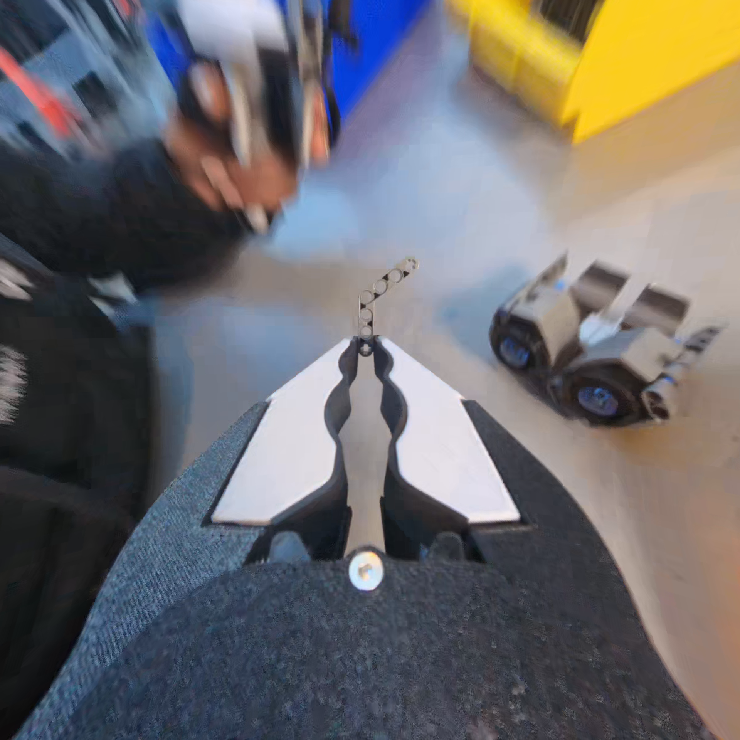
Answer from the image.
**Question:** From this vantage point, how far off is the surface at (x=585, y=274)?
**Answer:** The surface at (x=585, y=274) sits 18 cm from the camera.

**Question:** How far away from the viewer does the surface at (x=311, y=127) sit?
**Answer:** The camera is separated from the surface at (x=311, y=127) by 16 cm.

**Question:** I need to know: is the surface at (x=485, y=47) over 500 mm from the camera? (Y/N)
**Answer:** N

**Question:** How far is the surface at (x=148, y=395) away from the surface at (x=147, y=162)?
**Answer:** Taking depth into account, the surface at (x=148, y=395) and the surface at (x=147, y=162) are 20 cm apart.

